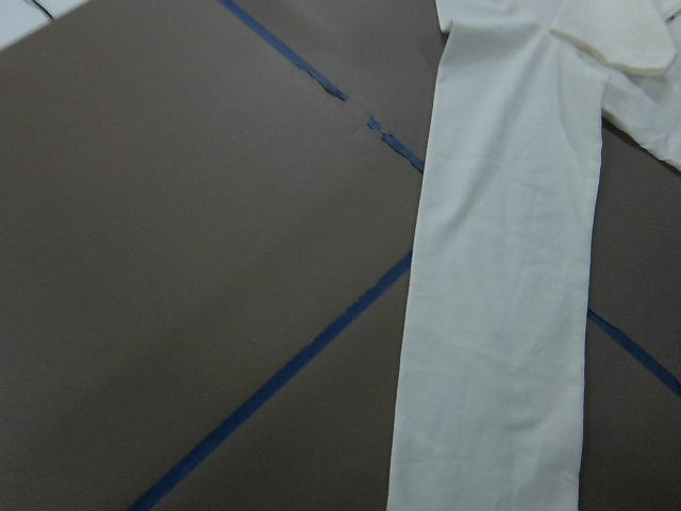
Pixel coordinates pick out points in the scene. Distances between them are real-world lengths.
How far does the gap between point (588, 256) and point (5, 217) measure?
45.4cm

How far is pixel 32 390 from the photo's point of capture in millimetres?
338

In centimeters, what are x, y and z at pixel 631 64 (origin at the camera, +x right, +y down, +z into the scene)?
(26.8, -17.9, 45.5)

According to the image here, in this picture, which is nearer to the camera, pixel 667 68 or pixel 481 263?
pixel 481 263

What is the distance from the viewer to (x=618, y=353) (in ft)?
1.172

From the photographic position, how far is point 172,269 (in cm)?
37.3

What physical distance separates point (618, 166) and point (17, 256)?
1.598 feet

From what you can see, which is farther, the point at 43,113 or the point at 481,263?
the point at 43,113

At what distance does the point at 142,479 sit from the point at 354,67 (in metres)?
0.370

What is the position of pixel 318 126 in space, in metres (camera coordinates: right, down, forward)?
(-0.019, -0.113, 0.425)

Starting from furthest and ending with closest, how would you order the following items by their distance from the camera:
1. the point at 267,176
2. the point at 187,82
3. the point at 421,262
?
1. the point at 187,82
2. the point at 267,176
3. the point at 421,262

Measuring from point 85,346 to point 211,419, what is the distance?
0.346 ft

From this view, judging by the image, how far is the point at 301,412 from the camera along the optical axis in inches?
13.32

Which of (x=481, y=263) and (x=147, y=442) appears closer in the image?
(x=147, y=442)

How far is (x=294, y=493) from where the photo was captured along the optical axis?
320 mm

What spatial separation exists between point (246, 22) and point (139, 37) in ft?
0.323

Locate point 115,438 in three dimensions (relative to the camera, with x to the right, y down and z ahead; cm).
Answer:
(-15.0, 12.0, 32.9)

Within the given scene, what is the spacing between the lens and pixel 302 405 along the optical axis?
1.116 feet

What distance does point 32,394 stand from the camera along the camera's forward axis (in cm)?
33.8

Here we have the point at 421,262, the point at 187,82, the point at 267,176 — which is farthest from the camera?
the point at 187,82

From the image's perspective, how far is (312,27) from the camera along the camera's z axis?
1.526ft

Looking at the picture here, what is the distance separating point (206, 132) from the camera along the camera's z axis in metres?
0.419

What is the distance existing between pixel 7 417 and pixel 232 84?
31.0 centimetres
